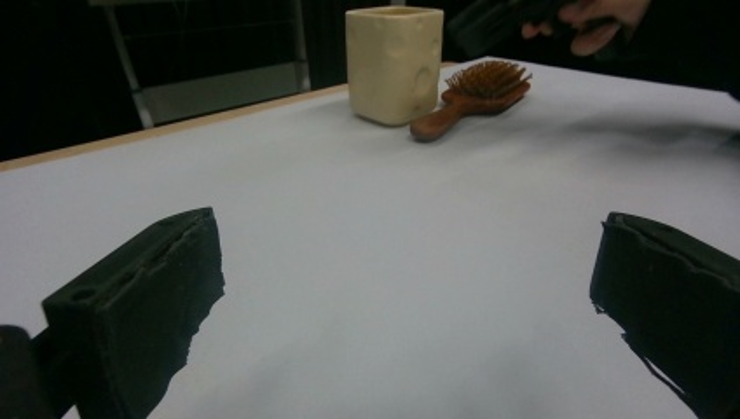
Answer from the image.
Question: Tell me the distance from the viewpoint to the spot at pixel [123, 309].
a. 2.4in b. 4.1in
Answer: a. 2.4in

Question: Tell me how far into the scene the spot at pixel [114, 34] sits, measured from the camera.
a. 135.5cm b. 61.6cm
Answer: a. 135.5cm

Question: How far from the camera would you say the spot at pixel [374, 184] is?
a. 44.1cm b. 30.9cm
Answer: b. 30.9cm

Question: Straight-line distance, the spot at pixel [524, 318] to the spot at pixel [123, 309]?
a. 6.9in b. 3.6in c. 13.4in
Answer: a. 6.9in

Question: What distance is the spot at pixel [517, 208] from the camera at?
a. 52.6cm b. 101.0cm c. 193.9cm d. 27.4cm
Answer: d. 27.4cm

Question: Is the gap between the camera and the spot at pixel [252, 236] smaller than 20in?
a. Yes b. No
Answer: a. Yes

